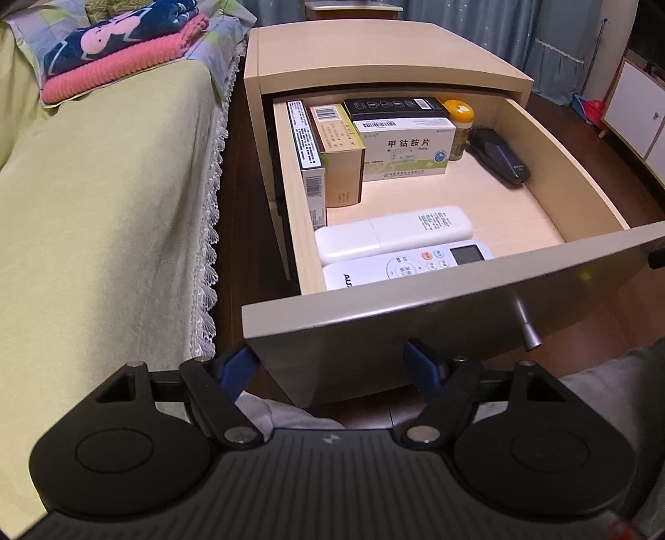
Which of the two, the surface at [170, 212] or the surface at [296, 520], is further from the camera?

The surface at [170, 212]

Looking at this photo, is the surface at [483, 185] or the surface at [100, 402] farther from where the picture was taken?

The surface at [483, 185]

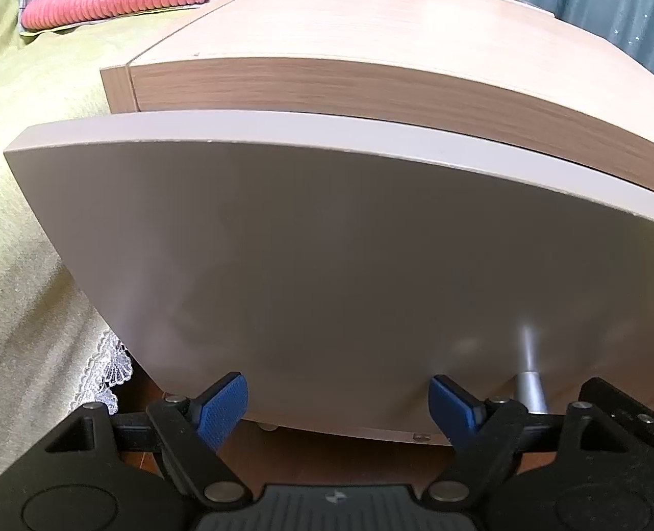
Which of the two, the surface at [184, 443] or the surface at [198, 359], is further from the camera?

The surface at [198, 359]

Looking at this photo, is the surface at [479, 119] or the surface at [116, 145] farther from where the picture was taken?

The surface at [479, 119]

